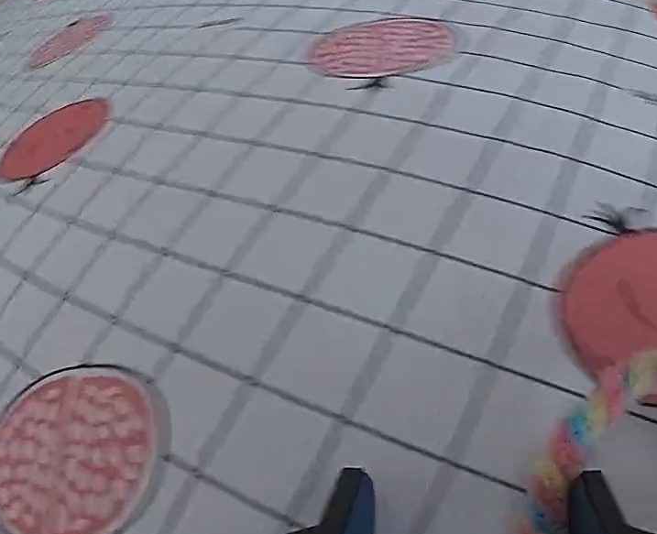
Between the spot at (272, 506) and the spot at (641, 124), the one lying at greater depth is the spot at (641, 124).
From the lens, the spot at (582, 498) is about 0.10m away.
The camera sees the spot at (235, 267) at a depth of 0.18m.
The spot at (438, 253) has a depth from the camera of 0.17m.
The depth of the spot at (619, 5) exceeds that of the spot at (410, 508) by 0.14m.
The direct distance between the spot at (410, 508) and the spot at (235, 267) works out to 0.10m.
